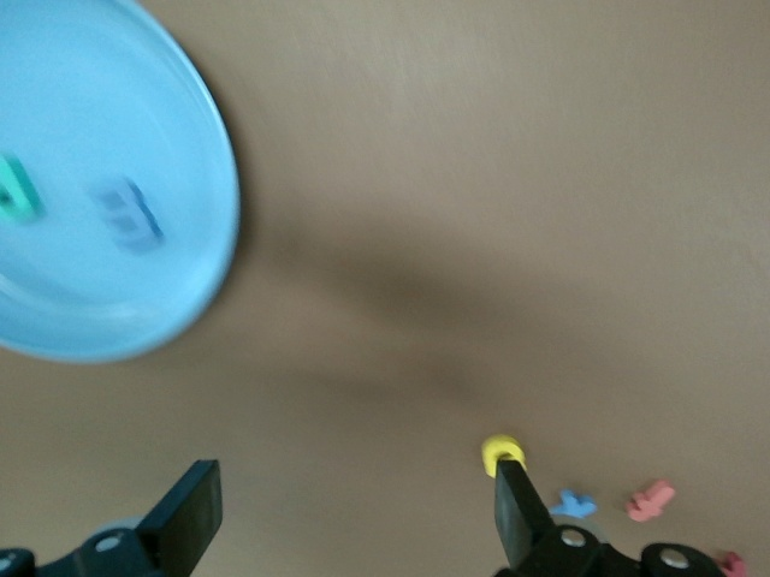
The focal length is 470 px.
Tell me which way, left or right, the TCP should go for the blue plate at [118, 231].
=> left
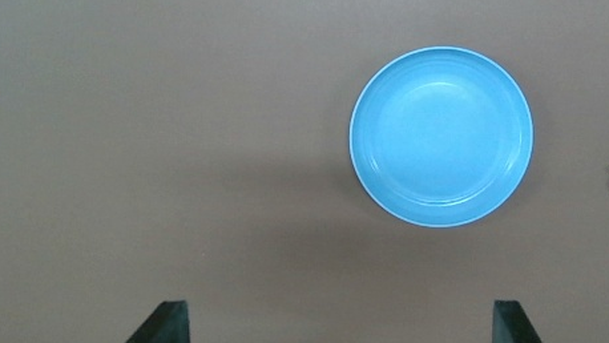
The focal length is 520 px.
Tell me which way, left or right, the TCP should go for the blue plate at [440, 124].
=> right
